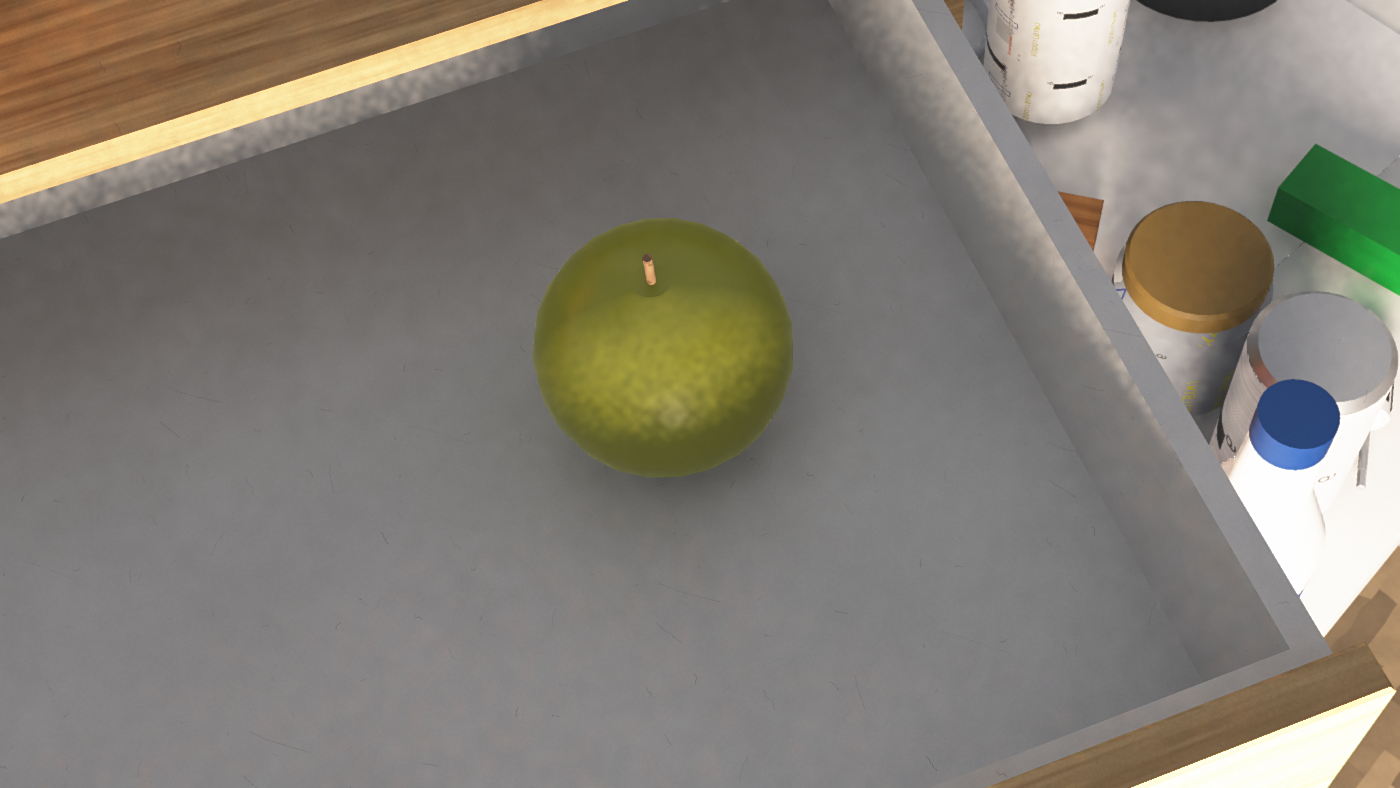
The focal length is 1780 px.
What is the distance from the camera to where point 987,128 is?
469 millimetres

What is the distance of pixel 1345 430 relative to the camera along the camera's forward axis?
0.799 meters

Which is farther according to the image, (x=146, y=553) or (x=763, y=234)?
(x=763, y=234)

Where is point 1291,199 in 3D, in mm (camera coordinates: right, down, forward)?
(318, -104, 953)

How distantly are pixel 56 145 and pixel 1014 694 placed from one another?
0.929ft

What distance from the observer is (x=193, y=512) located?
1.641 feet

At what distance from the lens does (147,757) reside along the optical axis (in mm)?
464

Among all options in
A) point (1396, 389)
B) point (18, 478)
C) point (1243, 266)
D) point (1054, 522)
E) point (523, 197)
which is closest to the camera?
point (1054, 522)

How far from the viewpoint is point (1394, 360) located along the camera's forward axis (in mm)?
794

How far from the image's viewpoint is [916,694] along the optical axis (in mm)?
457

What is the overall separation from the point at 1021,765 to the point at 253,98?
0.837 ft

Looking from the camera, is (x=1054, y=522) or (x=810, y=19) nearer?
(x=1054, y=522)

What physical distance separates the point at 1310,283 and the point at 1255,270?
124 mm

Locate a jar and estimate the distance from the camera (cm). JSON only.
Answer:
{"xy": [1196, 293], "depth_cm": 84.8}

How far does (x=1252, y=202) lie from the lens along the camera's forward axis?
0.987 meters

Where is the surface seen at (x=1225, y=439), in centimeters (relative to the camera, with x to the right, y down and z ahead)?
(25.4, 2.2, 85.9)

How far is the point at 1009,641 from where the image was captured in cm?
46.2

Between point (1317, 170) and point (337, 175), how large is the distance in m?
0.602
